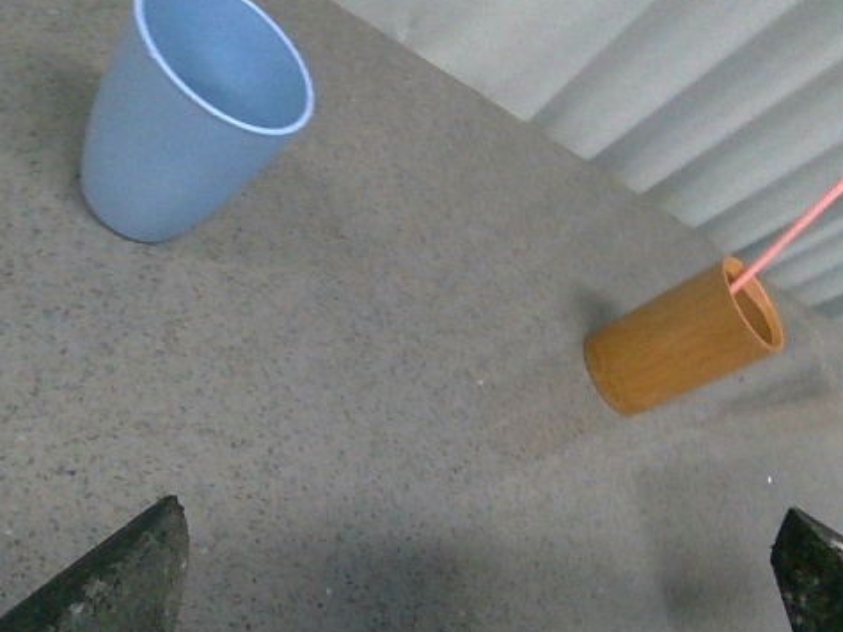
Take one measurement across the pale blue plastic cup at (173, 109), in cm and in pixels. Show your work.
Real size ≈ 7.5 cm
Endpoints: (101, 82), (279, 149)
Apparent size = sqrt((279 - 101)^2 + (149 - 82)^2) = 190 px
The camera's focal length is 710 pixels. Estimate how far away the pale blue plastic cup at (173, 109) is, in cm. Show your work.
Depth = focal length * real size / apparent size = 710 * 7.5 / 190 = 28.0 cm
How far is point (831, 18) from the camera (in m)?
0.635
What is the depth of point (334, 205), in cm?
45.2
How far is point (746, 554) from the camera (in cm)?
62.5
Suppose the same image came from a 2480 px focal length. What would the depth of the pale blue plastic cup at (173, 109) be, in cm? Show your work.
Depth = focal length * real size / apparent size = 2480 * 7.5 / 190 = 97.9 cm
